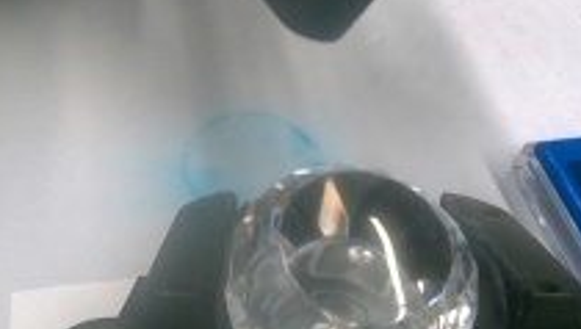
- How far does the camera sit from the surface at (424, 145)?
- 0.212 m
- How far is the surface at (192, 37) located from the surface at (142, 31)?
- 0.019 m
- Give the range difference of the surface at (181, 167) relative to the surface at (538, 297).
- 0.132 m
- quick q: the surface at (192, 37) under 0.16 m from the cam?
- no
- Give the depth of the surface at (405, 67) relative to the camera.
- 0.237 m
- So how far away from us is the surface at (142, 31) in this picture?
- 0.239 m
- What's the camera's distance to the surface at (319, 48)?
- 0.241 m
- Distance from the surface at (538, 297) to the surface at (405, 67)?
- 0.181 m
